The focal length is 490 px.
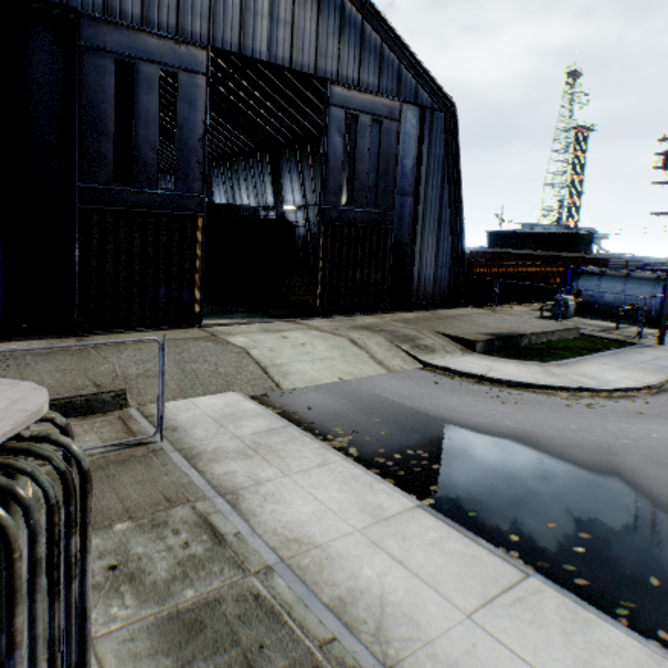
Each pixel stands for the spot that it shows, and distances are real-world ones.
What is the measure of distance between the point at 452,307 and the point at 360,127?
11.9 metres

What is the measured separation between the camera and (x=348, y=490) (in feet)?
28.7

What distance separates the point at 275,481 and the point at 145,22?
15706 mm

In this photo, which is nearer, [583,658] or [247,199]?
[583,658]

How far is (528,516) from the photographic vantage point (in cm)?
893

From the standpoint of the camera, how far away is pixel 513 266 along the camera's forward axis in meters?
34.8

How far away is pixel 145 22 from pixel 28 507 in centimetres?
1770

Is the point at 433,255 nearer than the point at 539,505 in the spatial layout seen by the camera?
No

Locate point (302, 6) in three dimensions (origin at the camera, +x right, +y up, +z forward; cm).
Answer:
(-129, 1361, 1892)

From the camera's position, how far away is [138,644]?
17.2ft

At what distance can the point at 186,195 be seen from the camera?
17.3 meters

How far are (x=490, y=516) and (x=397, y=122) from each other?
19.7 metres

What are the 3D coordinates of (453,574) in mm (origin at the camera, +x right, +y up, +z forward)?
(1512, -3078, 6933)

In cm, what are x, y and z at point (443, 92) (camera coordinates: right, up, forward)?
(558, 1257, 2475)

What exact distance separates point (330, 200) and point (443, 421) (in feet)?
40.3

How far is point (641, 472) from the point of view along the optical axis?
11072mm

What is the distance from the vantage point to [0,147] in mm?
13226

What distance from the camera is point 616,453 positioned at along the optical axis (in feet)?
39.1

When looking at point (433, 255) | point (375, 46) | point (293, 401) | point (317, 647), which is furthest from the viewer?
point (433, 255)

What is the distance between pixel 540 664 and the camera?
225 inches

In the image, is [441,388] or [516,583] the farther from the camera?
[441,388]

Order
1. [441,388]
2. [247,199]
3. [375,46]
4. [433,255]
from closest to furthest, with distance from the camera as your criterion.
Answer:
[441,388] < [375,46] < [433,255] < [247,199]

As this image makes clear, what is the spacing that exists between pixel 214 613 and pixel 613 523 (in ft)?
22.1
